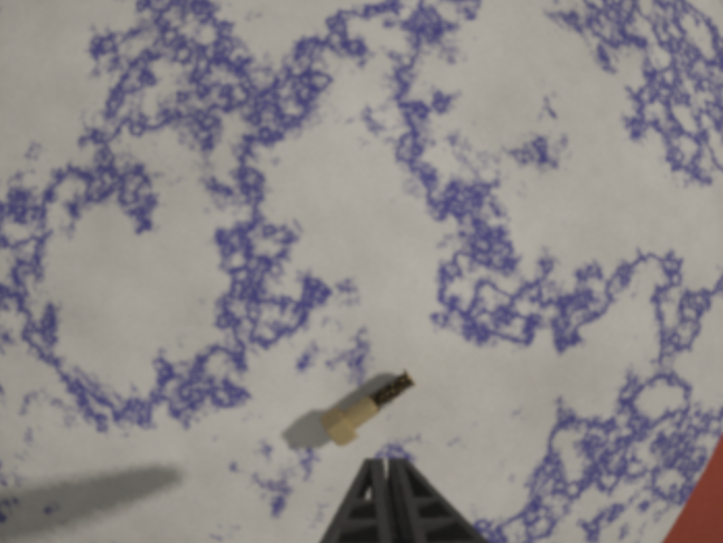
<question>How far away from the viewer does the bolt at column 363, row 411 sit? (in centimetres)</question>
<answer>About 16.4 cm</answer>
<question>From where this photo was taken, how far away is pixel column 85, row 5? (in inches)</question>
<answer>About 6.1 in</answer>
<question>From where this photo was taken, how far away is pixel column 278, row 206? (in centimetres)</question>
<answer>About 16.8 cm</answer>
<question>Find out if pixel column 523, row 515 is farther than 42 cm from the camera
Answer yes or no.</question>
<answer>No</answer>
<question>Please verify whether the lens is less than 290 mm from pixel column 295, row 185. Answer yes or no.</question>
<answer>Yes</answer>
